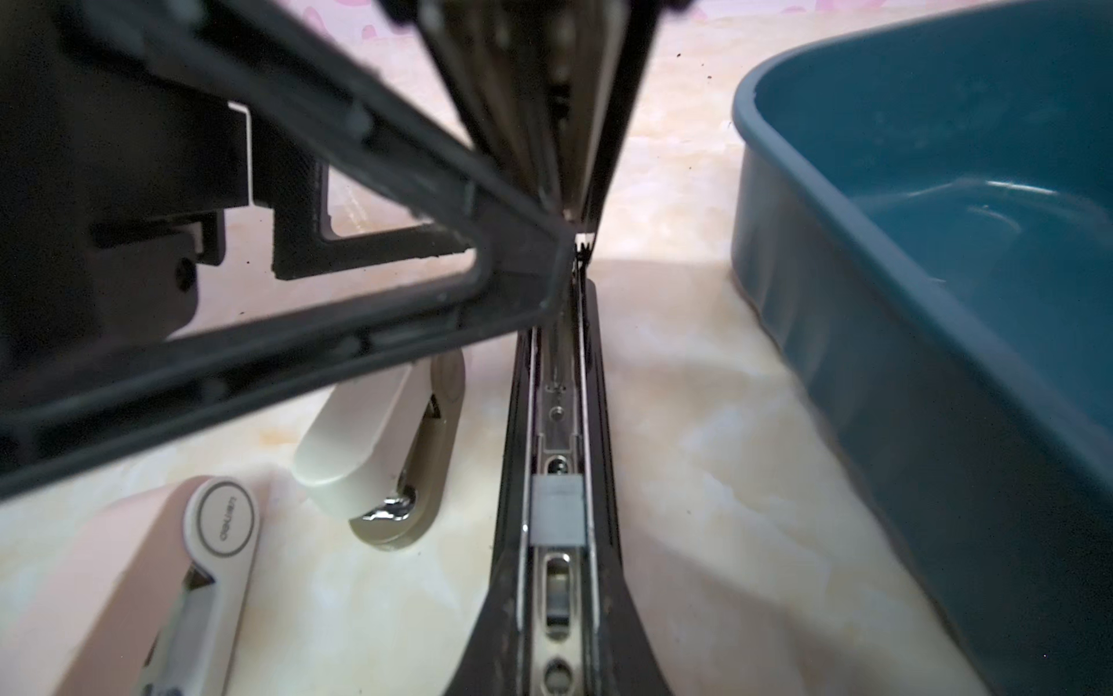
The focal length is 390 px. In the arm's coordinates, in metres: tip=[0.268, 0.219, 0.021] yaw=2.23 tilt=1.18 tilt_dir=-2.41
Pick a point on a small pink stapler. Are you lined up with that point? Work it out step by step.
Small pink stapler: at (125, 627)
Going straight down, the gripper lands at: (549, 571)
Error right in the image ~ -0.096 m
Error up in the image ~ -0.011 m
Image right, in the arm's axes = (cos(yaw), sin(yaw)) = (cos(2.23), sin(2.23)) = (-0.612, 0.790)
Image up, in the arm's axes = (-sin(yaw), cos(yaw)) = (-0.790, -0.612)
Move = error right * image right + error up * image up = -0.096 * (-0.612, 0.790) + (-0.011) * (-0.790, -0.612) = (0.067, -0.069) m
Target = tip + move = (0.268, 0.219) + (0.067, -0.069) = (0.335, 0.150) m
Distance to move = sqrt(0.067**2 + (-0.069)**2) = 0.096 m
Lined up (within 0.02 m)? 0.096 >= 0.02, so no
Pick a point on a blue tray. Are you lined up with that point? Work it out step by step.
Blue tray: at (925, 221)
Going straight down, the gripper lands at: (549, 571)
Error right in the image ~ 0.159 m
Error up in the image ~ 0.122 m
Image right, in the arm's axes = (cos(yaw), sin(yaw)) = (cos(2.23), sin(2.23)) = (-0.612, 0.790)
Image up, in the arm's axes = (-sin(yaw), cos(yaw)) = (-0.790, -0.612)
Move = error right * image right + error up * image up = 0.159 * (-0.612, 0.790) + 0.122 * (-0.790, -0.612) = (-0.194, 0.051) m
Target = tip + move = (0.268, 0.219) + (-0.194, 0.051) = (0.074, 0.270) m
Distance to move = sqrt((-0.194)**2 + 0.051**2) = 0.201 m
Lined up (within 0.02 m)? 0.201 >= 0.02, so no
